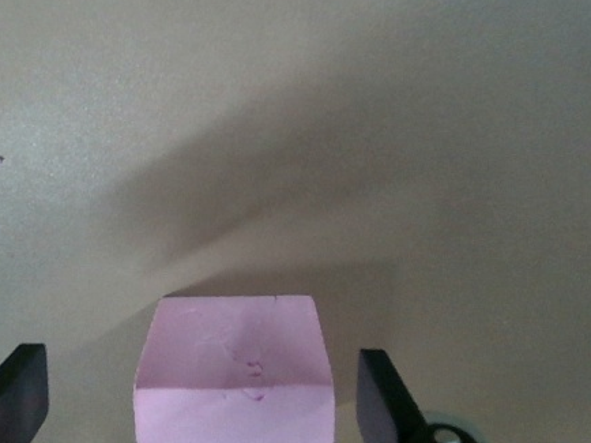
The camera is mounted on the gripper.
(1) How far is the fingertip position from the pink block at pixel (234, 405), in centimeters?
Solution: 1.4 cm
